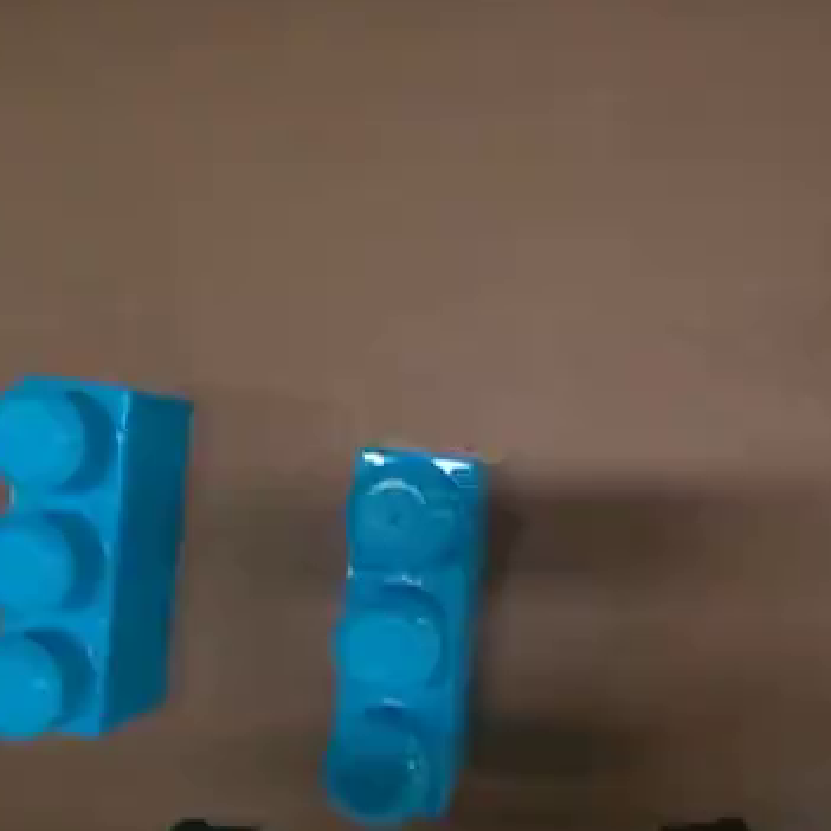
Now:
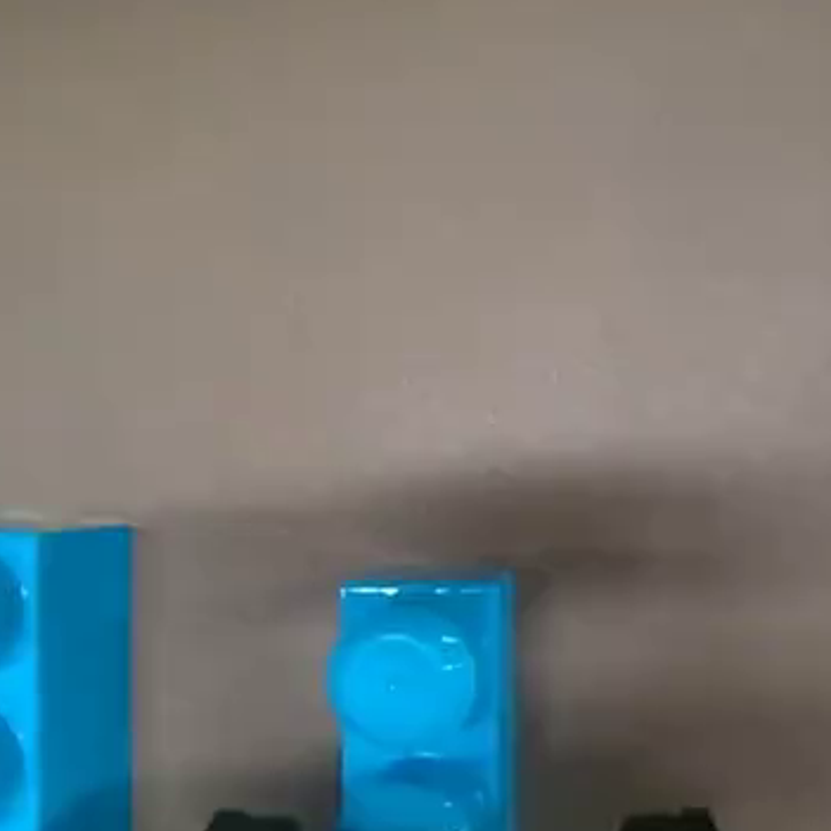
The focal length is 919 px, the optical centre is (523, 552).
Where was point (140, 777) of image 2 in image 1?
[182, 602]
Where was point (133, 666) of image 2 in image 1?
[185, 513]
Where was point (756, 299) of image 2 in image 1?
[700, 274]
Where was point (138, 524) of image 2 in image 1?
[197, 400]
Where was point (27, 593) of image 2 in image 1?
[120, 437]
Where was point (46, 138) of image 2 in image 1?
[157, 88]
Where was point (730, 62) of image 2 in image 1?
[699, 87]
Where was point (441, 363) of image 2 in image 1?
[451, 299]
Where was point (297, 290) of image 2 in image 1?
[344, 229]
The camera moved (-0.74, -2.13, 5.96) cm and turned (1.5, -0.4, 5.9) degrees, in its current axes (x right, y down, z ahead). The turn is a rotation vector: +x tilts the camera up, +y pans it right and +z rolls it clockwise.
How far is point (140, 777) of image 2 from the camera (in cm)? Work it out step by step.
Same point in image 1: (182, 602)
Lens distortion: small
Corrected for the turn = (182, 602) rotated by (-1.5, 0.4, -5.9) degrees = (197, 660)
Disparity in y = 660 - 777 = -117 px
Pixels from centre = 660 - 552 = 108 px
Depth = (focal length * move down - pixels from centre * move ahead) / disparity = (919 * (-2.13) - 108 * 5.96) / (-117) = (-1957.47 - 643.68) / (-117) = -2601.15 / (-117) = 22.2 cm
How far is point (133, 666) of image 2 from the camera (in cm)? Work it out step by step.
Same point in image 1: (185, 513)
Lens distortion: small
Corrected for the turn = (185, 513) rotated by (-1.5, 0.4, -5.9) degrees = (191, 572)
Disparity in y = 572 - 666 = -94 px
Pixels from centre = 572 - 552 = 20 px
Depth = (focal length * move down - pixels from centre * move ahead) / disparity = (919 * (-2.13) - 20 * 5.96) / (-94) = (-1957.47 - 119.2) / (-94) = -2076.67 / (-94) = 22.1 cm
